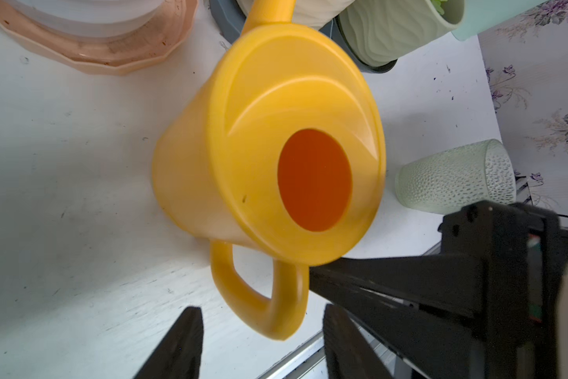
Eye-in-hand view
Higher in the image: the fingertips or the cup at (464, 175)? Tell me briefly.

The cup at (464, 175) is higher in the image.

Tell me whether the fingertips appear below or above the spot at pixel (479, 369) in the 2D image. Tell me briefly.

In the 2D image, the fingertips are above the spot at pixel (479, 369).

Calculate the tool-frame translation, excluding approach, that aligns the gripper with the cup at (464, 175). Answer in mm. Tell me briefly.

The gripper should go 198 millimeters right and 36 millimeters down.

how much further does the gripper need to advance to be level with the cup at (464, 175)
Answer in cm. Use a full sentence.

The approach depth from the fingertips to the cup at (464, 175) is about 16.8 centimeters.

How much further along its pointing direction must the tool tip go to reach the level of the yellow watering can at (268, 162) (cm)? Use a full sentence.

For the fingertips to be even with the yellow watering can at (268, 162), the arm must advance 2.5 centimeters.

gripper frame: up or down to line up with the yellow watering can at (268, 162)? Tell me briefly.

Shift up.

